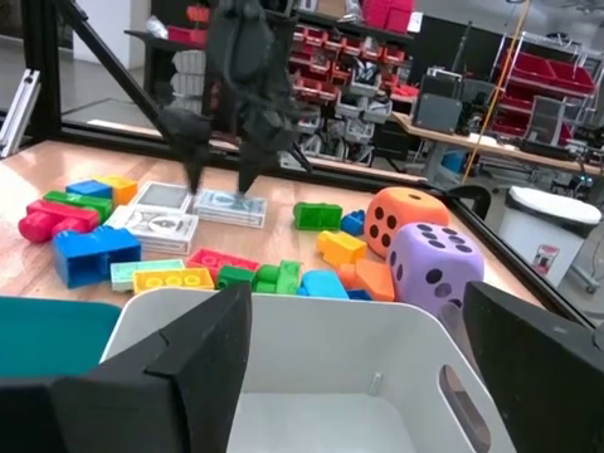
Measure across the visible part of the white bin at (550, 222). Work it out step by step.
True size ≈ 43.6 cm
Opposite edges: (505, 200), (579, 249)
Size in pixels = √((579 - 505)² + (249 - 200)²) = 89 px
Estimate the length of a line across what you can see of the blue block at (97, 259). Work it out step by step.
True size ≈ 4.9 cm
Opposite edges: (94, 230), (100, 281)
Size in pixels = √((100 - 94)² + (281 - 230)²) = 51 px
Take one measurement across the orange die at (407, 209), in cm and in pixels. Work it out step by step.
True size ≈ 9.7 cm
Opposite edges: (365, 231), (433, 197)
Size in pixels = √((433 - 365)² + (231 - 197)²) = 76 px
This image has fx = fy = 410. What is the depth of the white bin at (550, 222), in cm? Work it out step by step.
Depth = focal length × true size / size in pixels = 410 × 43.6 / 89 = 200.9 cm
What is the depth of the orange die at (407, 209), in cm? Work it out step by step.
Depth = focal length × true size / size in pixels = 410 × 9.7 / 76 = 52.3 cm
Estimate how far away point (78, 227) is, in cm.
39.7
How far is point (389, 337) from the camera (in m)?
0.284
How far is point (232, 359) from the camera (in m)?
0.087
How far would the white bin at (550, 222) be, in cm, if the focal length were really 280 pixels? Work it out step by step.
Depth = focal length × true size / size in pixels = 280 × 43.6 / 89 = 137.2 cm
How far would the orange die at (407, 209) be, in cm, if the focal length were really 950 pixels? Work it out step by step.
Depth = focal length × true size / size in pixels = 950 × 9.7 / 76 = 121.2 cm
